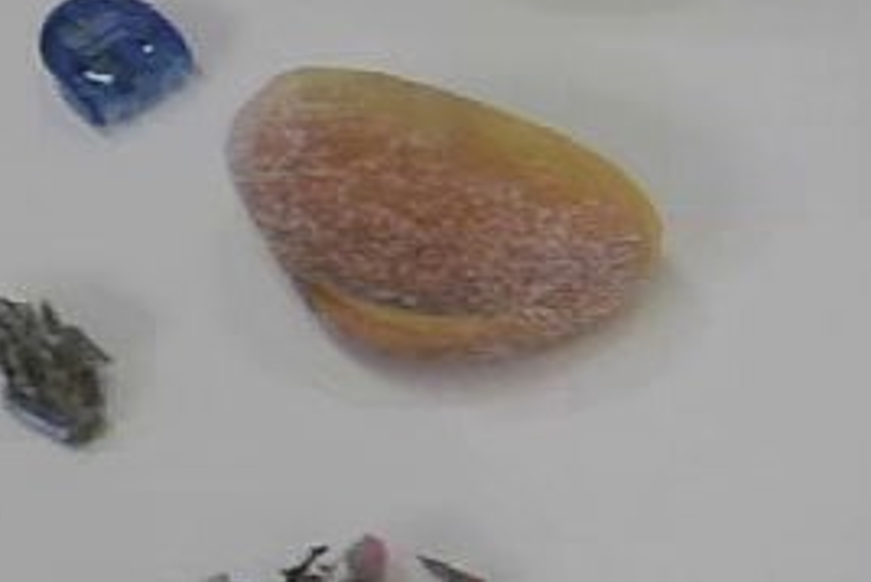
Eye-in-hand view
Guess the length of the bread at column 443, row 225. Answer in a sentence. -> End to end, the bread at column 443, row 225 spans about 4.1 inches.
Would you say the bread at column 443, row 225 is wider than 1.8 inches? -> Yep.
